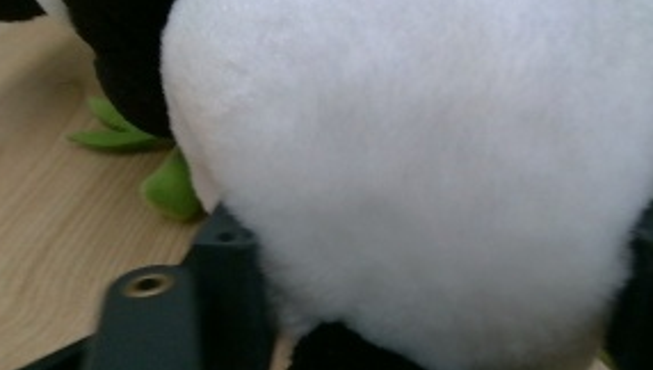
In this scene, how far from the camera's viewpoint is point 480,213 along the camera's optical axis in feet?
0.216

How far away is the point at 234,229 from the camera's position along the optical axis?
3.04 inches

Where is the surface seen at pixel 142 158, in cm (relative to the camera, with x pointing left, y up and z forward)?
(6.6, 0.9, 18.6)

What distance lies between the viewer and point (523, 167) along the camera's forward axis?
0.064 m

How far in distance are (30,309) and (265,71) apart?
115mm

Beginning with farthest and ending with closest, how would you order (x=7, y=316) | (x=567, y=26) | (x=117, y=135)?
(x=117, y=135) → (x=7, y=316) → (x=567, y=26)

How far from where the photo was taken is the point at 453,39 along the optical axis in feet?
0.206

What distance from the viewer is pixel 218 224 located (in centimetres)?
7.8

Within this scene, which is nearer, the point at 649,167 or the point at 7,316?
the point at 649,167

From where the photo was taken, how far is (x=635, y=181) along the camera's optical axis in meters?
0.066

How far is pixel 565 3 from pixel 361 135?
3.2cm

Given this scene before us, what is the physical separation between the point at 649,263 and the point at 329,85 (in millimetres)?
51

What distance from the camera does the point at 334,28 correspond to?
66mm

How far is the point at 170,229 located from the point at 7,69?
0.352 ft

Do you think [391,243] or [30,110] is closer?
[391,243]

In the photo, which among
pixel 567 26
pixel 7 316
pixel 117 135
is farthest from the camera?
pixel 117 135

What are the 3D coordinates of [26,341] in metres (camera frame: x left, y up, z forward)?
(0.079, -0.041, 0.138)

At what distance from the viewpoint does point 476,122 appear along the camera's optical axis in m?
0.063

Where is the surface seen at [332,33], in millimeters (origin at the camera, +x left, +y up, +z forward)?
(-1, 20, 66)

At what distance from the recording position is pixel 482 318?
0.071 m
